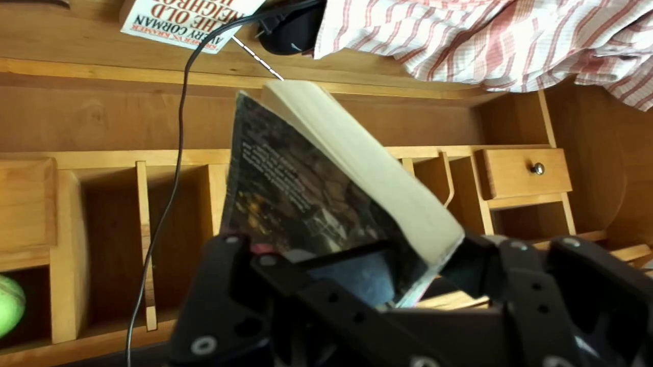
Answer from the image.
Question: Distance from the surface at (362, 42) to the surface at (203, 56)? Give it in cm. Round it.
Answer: 21

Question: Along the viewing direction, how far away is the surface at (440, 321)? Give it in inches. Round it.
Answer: 4

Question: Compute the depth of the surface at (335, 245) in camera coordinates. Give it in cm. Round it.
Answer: 16

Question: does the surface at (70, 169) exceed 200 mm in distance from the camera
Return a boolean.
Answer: true

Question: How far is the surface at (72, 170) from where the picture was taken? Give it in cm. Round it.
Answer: 36

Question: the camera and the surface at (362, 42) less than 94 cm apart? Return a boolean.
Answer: true

